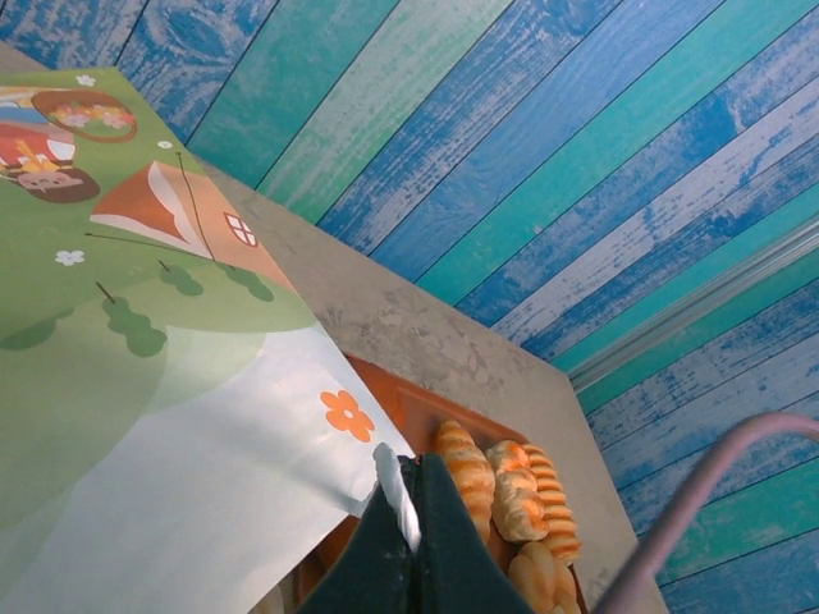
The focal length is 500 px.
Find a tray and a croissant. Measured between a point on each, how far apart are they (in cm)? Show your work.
Tray: at (416, 409), depth ≈ 57.4 cm
Croissant: at (470, 470), depth ≈ 50.3 cm
Difference in the image plane ≈ 7.1 cm
Depth difference = 57.4 - 50.3 = 7.1 cm
Distance = sqrt(difference in the image plane^2 + depth difference^2) = sqrt(7.1^2 + 7.1^2) = 10.0 cm
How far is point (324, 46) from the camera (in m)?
0.540
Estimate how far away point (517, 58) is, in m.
0.583
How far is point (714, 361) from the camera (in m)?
0.868
